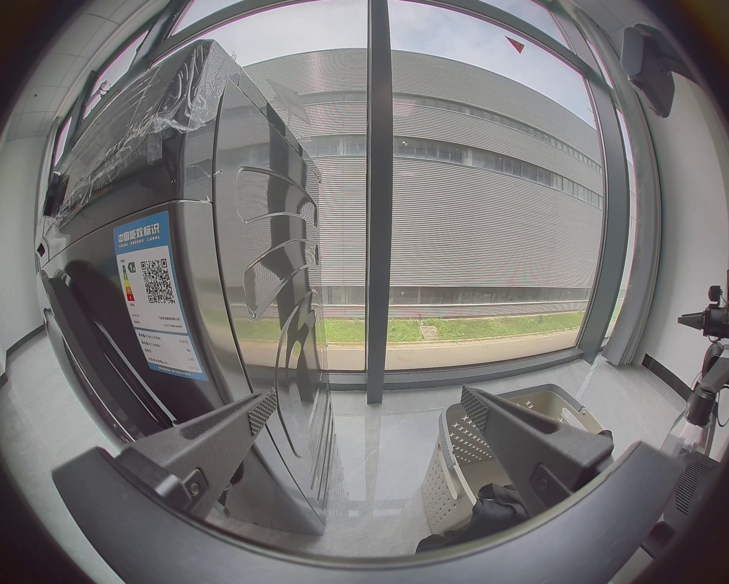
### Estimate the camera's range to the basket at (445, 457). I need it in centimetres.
27.4

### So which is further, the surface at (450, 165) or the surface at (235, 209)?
surface at (450, 165)

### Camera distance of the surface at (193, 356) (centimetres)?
9.8

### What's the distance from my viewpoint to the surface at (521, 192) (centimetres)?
66.3

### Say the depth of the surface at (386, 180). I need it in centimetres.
53.7

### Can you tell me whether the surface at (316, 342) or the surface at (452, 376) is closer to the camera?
surface at (316, 342)

